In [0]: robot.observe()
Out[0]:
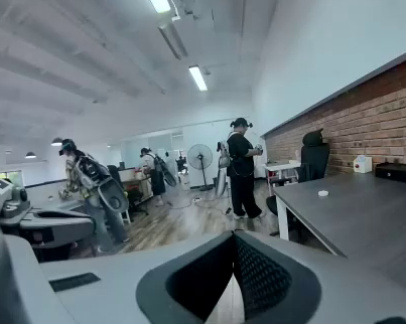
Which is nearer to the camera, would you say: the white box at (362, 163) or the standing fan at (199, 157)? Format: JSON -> {"estimate": "white box"}
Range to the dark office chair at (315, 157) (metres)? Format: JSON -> {"estimate_m": 1.29}
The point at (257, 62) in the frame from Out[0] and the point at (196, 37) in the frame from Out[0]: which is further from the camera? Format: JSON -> {"estimate": "point at (257, 62) in the frame from Out[0]"}
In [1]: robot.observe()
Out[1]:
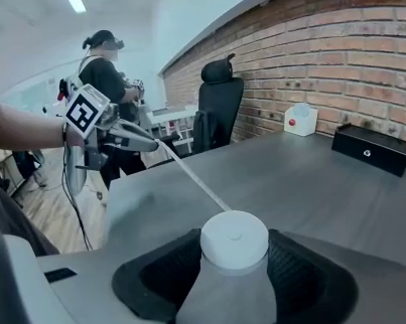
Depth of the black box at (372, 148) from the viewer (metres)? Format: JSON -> {"estimate_m": 0.27}
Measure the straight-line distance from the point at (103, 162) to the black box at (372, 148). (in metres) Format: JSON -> {"estimate_m": 0.70}
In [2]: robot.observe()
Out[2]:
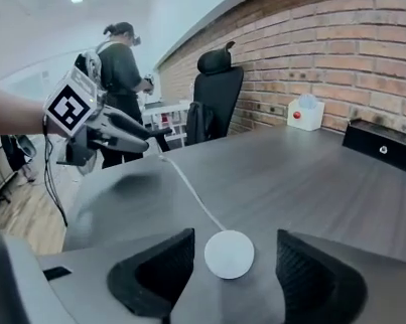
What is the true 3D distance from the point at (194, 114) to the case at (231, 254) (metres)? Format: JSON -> {"estimate_m": 0.81}
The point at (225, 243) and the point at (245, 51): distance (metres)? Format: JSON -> {"estimate_m": 1.02}
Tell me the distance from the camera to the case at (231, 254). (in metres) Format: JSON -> {"estimate_m": 0.15}
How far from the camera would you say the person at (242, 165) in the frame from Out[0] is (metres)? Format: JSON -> {"estimate_m": 2.04}
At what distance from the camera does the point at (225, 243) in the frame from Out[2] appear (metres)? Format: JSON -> {"estimate_m": 0.16}
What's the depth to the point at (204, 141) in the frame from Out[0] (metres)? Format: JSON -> {"estimate_m": 4.59}
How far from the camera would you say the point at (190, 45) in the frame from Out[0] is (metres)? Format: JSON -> {"estimate_m": 2.04}
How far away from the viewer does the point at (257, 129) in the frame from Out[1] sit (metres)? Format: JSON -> {"estimate_m": 0.96}
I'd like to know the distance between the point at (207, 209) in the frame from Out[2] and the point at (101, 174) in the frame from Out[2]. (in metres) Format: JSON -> {"estimate_m": 0.28}
